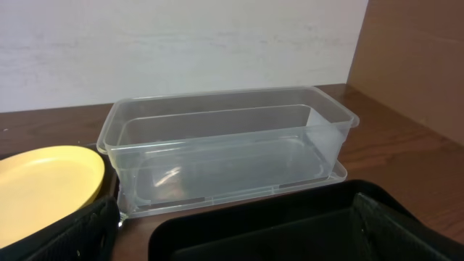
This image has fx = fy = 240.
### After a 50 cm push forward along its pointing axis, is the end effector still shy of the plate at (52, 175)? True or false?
false

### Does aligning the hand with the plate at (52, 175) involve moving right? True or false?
false

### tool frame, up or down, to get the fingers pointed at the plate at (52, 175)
down

